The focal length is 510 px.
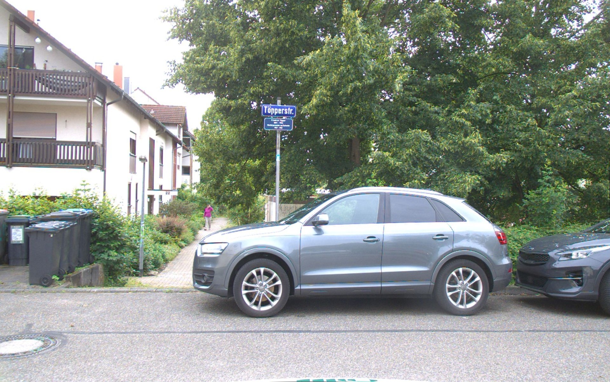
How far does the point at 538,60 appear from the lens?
40.2ft

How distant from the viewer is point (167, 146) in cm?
4290

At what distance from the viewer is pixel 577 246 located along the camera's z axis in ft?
22.4

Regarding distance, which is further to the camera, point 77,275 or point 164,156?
point 164,156

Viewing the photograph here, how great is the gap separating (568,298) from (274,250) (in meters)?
4.00

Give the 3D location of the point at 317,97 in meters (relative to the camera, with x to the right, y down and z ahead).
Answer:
(0.14, -1.64, 9.79)

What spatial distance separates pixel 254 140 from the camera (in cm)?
1370

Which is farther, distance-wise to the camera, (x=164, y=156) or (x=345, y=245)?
(x=164, y=156)

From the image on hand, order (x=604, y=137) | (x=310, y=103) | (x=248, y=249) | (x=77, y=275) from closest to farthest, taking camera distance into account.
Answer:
1. (x=248, y=249)
2. (x=77, y=275)
3. (x=310, y=103)
4. (x=604, y=137)

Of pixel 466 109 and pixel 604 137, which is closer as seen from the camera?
pixel 466 109

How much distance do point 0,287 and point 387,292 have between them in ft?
20.0

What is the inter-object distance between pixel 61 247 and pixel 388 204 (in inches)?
216

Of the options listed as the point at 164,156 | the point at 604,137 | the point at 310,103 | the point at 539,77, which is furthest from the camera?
the point at 164,156

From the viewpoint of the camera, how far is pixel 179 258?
21.0 meters

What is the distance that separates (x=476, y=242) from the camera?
6.59 m

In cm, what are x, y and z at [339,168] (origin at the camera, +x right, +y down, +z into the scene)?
(72, -45, 1265)

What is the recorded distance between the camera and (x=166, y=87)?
40.8 ft

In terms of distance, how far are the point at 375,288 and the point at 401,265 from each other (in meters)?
0.41

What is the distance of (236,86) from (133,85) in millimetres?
43780

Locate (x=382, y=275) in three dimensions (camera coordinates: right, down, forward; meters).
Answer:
(0.91, 1.04, 6.40)

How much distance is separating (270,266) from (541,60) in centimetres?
961

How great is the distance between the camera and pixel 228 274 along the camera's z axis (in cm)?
617

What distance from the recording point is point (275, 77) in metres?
9.98
